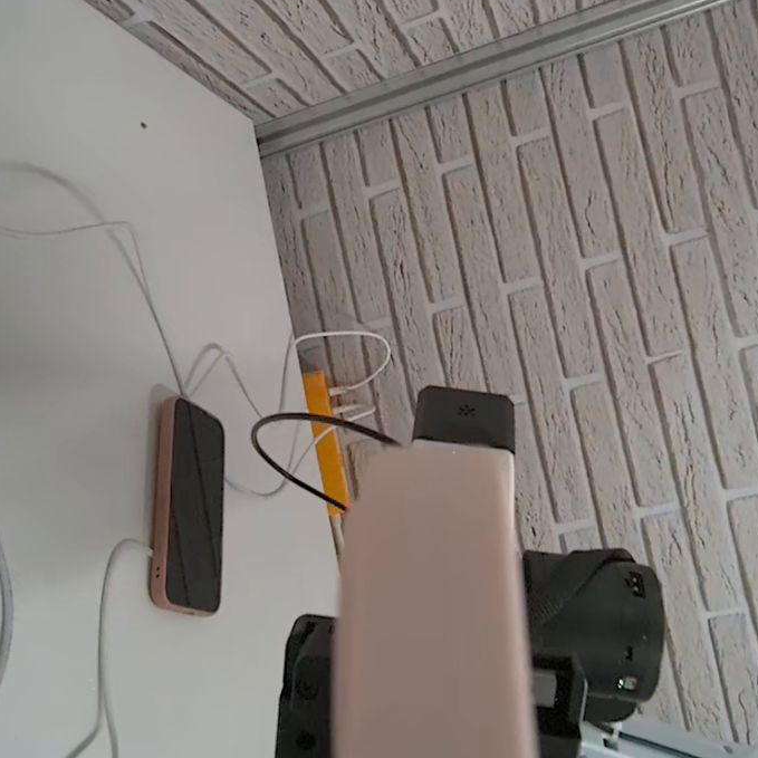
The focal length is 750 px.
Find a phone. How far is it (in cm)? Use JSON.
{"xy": [193, 442], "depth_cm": 57.4}
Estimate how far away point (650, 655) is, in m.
0.330
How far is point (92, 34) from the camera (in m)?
0.587
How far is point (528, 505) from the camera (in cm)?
83.6
